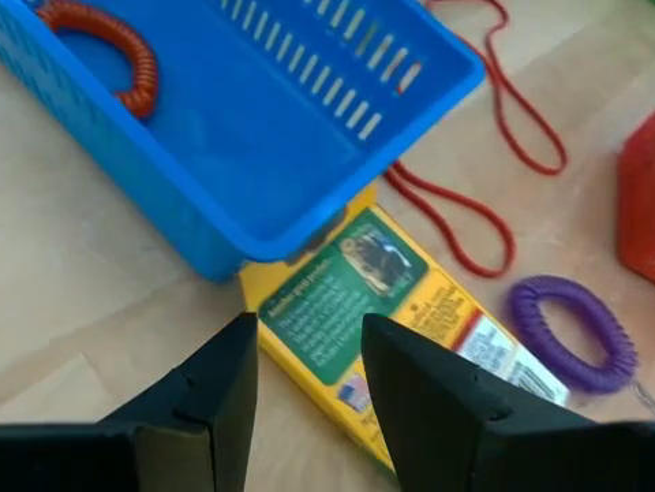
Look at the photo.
Please tell me the depth of the orange coil at (x=111, y=51) as seen from the camera. I need it in inches. Just the number. -> 6.7
Left or right: where is the purple coil at (x=575, y=325) relative to the jaws? -> right
Need depth of the yellow packet at (x=325, y=304) from the camera. I need it in inches. Just the number. -> 5.6
I need to center on the orange coil at (x=111, y=51). Shift left or right? -> left
By how much should the gripper move forward to bring its tips level with the purple coil at (x=575, y=325), in inches? Just the number. -> 2.6
Determine the left-right offset of the yellow packet at (x=325, y=304) from the fingertips. I need it in inches. -> right by 0.3
